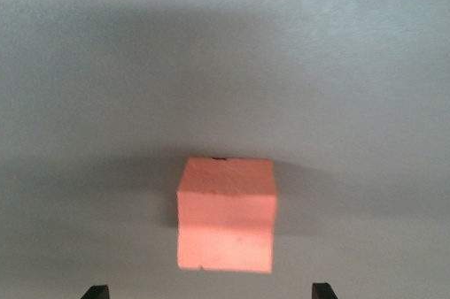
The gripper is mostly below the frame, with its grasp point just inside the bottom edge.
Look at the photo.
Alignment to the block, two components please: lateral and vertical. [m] You'd go 0.006 metres right and 0.020 metres up.
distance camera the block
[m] About 0.226 metres from the camera.
